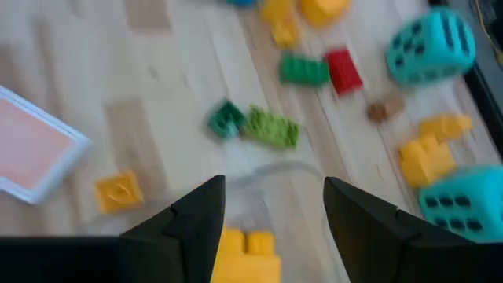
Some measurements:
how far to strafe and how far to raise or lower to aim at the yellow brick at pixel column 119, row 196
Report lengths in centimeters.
12.6 cm left / 6.7 cm down.
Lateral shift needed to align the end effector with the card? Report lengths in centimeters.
18.7 cm left.
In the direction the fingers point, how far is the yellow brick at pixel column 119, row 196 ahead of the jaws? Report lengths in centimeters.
9.5 cm.
